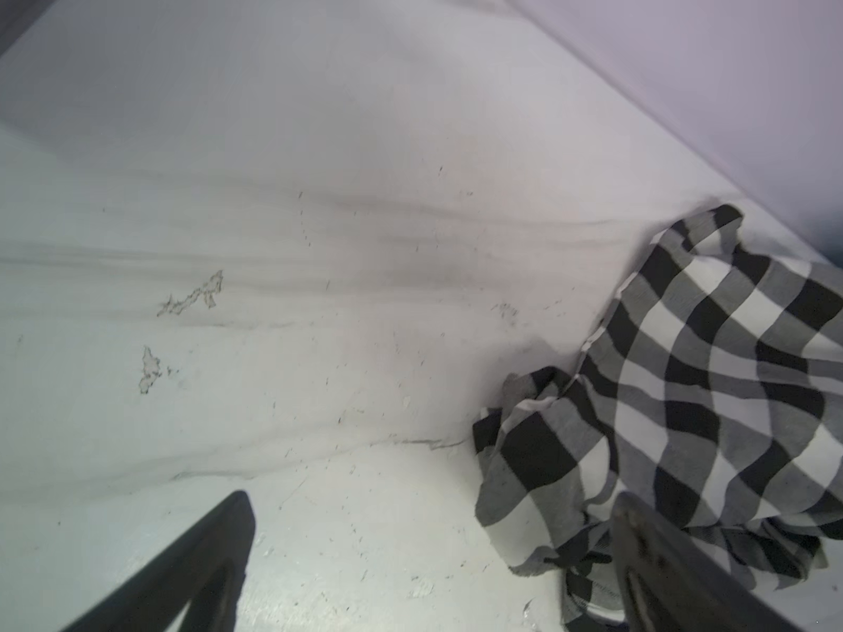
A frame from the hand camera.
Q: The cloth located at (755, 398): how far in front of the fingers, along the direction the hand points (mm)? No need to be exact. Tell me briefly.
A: That'd be 196 mm.
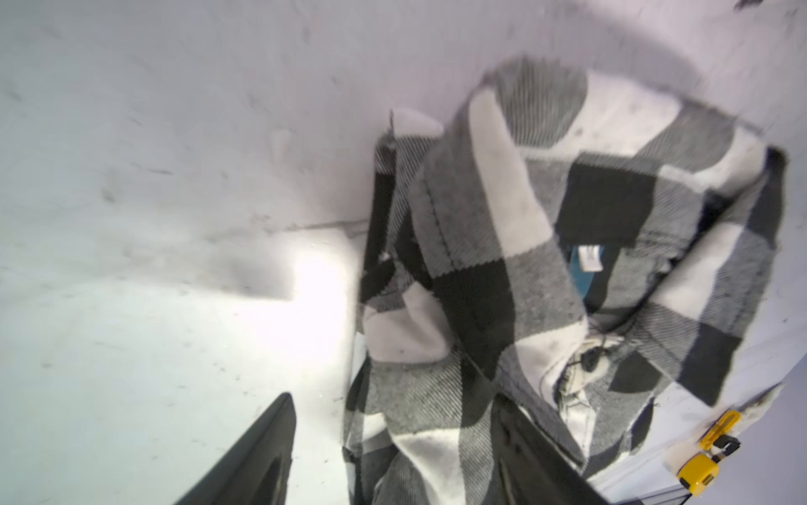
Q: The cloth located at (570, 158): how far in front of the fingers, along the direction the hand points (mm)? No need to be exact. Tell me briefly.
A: That'd be 29 mm.
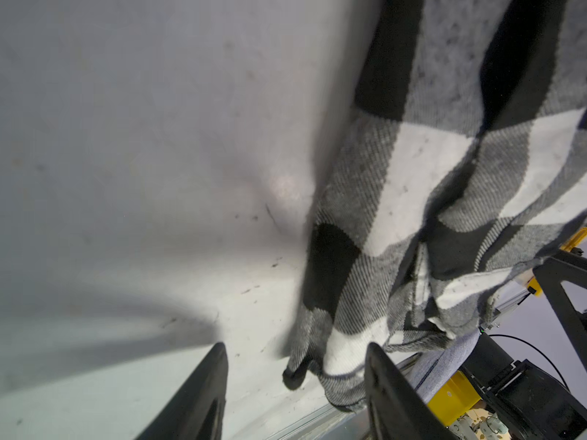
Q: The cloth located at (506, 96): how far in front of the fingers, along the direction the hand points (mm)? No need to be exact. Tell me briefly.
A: That'd be 11 mm.
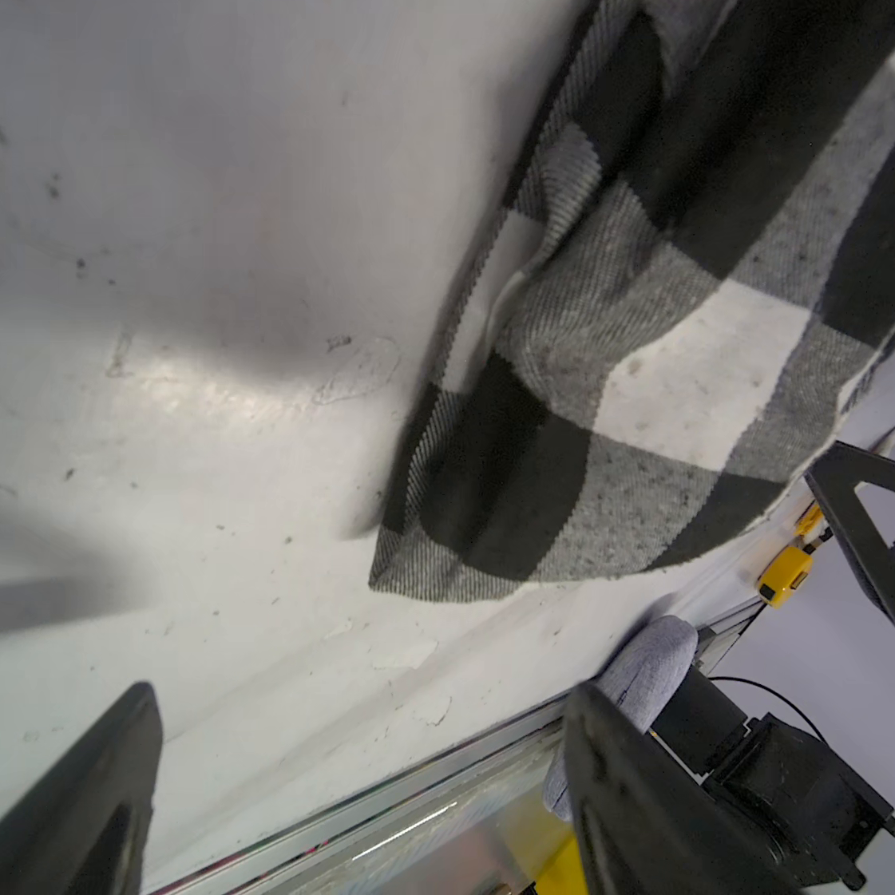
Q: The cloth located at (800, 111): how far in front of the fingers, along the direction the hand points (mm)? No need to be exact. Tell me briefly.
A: That'd be 29 mm.
